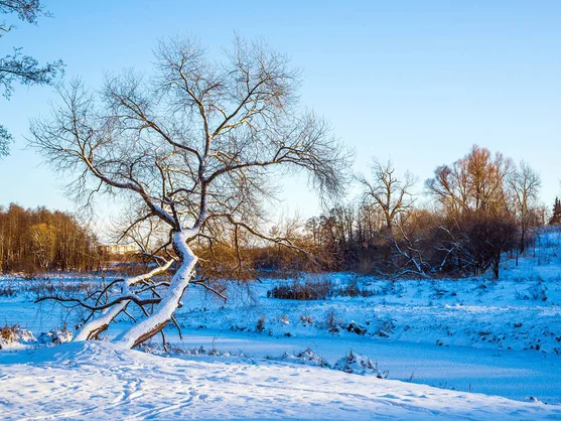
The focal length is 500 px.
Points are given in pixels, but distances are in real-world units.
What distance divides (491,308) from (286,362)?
1014 centimetres

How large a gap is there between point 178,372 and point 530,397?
16.1ft

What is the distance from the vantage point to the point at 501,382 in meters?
9.37

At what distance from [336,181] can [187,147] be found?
10.9ft

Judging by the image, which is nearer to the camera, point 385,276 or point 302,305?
point 302,305

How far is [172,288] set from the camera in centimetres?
964

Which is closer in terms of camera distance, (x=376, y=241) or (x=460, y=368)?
(x=460, y=368)

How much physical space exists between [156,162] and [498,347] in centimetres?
1014

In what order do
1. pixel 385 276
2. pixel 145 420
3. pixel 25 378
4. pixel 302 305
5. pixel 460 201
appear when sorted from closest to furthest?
pixel 145 420 < pixel 25 378 < pixel 302 305 < pixel 385 276 < pixel 460 201

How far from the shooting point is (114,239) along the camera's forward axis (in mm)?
11457

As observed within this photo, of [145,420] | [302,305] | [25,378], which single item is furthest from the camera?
[302,305]

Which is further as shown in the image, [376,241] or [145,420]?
[376,241]

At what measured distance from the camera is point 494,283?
22.8 meters

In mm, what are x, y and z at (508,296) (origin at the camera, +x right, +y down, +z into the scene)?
(9227, 3491, 20104)

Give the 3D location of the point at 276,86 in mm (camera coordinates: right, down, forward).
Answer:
(-89, -2761, 11056)

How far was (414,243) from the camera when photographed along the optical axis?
1346 inches

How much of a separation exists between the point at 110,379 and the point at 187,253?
161 inches

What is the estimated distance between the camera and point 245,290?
42.5 feet

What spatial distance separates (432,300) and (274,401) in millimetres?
17396

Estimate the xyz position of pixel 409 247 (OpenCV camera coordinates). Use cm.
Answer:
(840, 240, 3236)

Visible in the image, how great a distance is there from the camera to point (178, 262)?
44.0 ft

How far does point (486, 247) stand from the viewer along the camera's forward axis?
2771cm

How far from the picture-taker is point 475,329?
14.5 m
